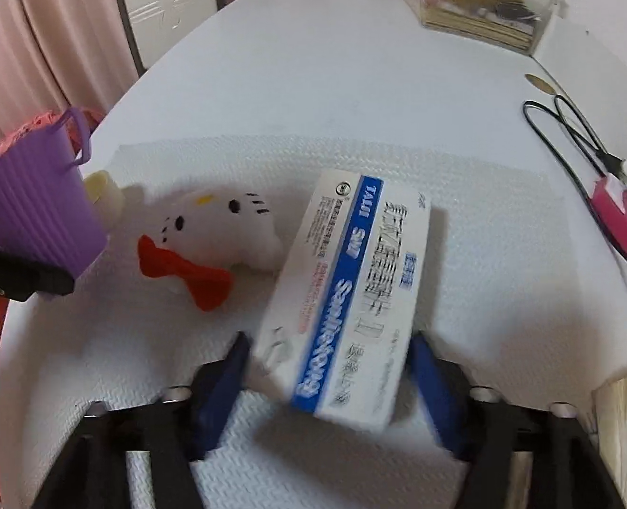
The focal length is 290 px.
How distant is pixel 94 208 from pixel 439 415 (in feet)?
0.686

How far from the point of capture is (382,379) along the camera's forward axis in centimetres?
9.6

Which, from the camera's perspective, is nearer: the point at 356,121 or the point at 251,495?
the point at 251,495

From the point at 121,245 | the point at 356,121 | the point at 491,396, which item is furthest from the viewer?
the point at 356,121

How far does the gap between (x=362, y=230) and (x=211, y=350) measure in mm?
89

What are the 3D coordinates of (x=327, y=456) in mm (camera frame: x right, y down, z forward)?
(5, 84, 101)

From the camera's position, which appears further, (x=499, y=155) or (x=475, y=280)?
(x=499, y=155)

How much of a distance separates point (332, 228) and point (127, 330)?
0.123 m

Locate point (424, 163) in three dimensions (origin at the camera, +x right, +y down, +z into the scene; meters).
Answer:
(0.071, -0.060, 0.174)

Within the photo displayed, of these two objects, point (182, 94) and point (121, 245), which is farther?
point (182, 94)

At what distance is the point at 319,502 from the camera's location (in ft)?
0.298

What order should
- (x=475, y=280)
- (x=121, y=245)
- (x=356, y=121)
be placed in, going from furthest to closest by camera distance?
(x=356, y=121) → (x=121, y=245) → (x=475, y=280)

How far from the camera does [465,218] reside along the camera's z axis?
152 millimetres

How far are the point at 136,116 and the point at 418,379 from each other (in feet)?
1.077

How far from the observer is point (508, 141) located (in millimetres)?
187

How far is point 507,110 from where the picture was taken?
20.9 cm

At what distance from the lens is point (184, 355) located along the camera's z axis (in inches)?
4.95

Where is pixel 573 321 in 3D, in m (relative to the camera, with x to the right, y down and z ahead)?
(0.149, 0.037, 0.116)

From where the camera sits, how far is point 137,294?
14.3 centimetres

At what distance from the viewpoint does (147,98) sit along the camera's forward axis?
258 millimetres

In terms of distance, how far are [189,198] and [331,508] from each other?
0.155m

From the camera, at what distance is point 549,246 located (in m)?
0.140

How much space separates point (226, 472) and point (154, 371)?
0.060 meters
